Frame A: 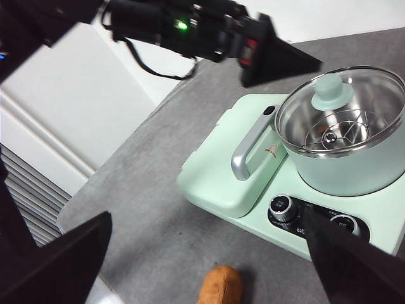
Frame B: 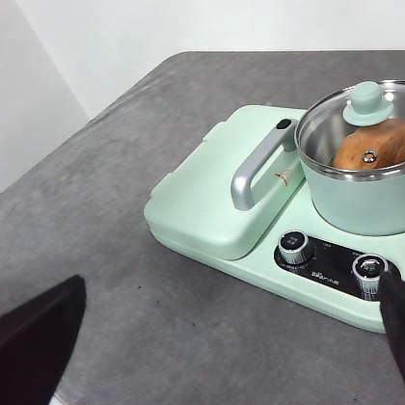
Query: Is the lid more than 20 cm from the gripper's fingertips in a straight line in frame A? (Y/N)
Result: Y
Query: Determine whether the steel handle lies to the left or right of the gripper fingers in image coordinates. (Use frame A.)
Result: right
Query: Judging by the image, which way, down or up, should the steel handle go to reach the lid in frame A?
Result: up
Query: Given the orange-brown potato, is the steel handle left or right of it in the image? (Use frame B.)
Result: left
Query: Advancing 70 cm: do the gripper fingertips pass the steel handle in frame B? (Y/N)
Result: Y
